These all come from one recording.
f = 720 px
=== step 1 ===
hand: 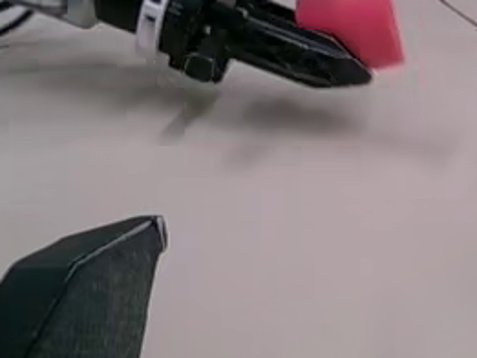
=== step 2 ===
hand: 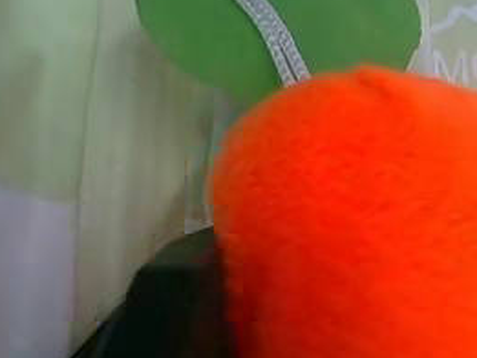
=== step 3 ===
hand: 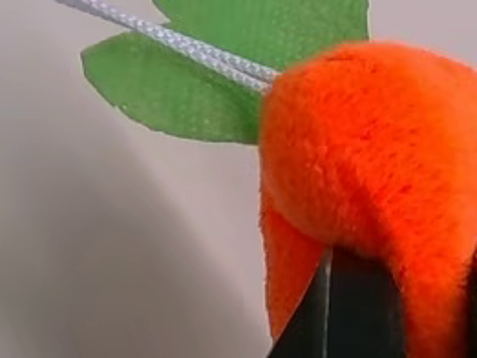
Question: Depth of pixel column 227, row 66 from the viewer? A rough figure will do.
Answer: 13 centimeters

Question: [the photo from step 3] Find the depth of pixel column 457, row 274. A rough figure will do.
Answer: 7 centimeters

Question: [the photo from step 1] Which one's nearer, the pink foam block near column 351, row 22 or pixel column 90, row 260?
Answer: pixel column 90, row 260

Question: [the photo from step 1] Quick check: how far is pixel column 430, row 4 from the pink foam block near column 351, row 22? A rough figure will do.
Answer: 36 centimeters

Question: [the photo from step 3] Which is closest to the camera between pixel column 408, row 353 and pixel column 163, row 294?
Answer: pixel column 408, row 353

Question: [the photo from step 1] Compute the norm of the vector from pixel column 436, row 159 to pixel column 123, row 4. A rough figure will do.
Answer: 18 centimeters

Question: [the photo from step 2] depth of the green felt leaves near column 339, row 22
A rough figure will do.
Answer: 12 centimeters

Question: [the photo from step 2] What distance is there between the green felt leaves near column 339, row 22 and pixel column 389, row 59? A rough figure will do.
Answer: 1 centimeter

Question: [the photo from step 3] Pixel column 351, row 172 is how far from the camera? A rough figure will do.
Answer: 8 centimeters

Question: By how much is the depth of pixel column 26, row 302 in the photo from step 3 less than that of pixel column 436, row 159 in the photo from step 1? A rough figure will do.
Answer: 23 centimeters

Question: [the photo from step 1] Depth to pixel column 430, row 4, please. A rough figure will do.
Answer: 69 centimeters

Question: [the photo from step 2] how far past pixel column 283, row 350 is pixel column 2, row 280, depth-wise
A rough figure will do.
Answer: 4 centimeters

